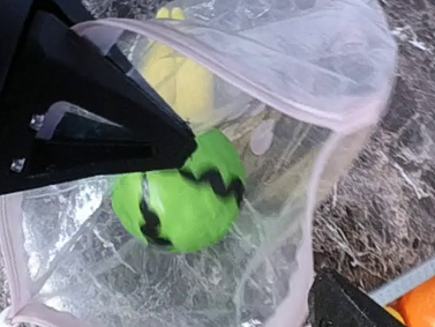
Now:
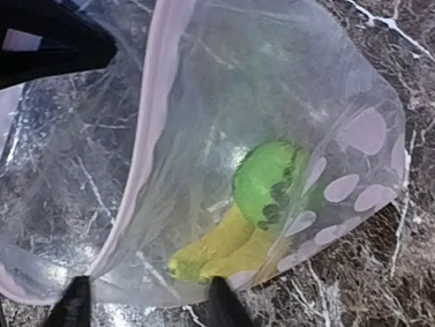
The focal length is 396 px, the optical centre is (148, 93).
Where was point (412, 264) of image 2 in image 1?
[355, 192]
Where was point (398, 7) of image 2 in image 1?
out of view
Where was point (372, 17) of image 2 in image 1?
out of view
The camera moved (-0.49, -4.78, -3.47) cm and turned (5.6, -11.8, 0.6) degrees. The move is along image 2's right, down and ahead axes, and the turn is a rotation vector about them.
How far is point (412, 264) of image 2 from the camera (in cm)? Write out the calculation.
In image 1: (355, 192)
Lens distortion: too large to triangulate
Estimated depth ≈ 29.6 cm
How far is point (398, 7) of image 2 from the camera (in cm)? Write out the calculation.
In image 1: out of view, so can't triangulate
Estimated depth ≈ 43.4 cm
